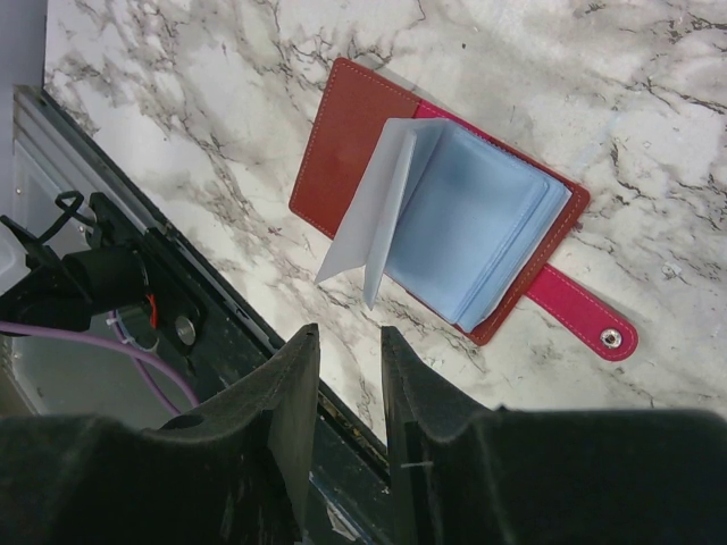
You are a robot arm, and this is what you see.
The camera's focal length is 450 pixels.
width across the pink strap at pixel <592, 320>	21 mm.
